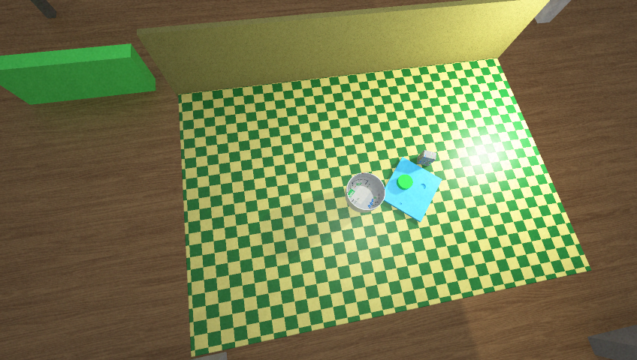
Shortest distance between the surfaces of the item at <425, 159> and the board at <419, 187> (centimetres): 0.9
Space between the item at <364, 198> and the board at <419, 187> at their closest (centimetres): 1.7
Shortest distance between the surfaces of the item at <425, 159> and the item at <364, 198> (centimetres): 19.4
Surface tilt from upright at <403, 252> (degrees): 90
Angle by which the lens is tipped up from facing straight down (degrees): 19
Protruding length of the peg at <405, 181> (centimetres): 2.0
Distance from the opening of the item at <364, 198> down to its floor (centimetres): 9.0
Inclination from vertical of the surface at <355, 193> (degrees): 90
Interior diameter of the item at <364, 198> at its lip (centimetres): 12.0
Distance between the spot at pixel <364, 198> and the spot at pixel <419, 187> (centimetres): 20.2
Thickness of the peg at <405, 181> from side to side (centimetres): 5.3
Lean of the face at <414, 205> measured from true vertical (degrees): 90
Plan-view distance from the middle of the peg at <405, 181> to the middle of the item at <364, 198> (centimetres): 16.8
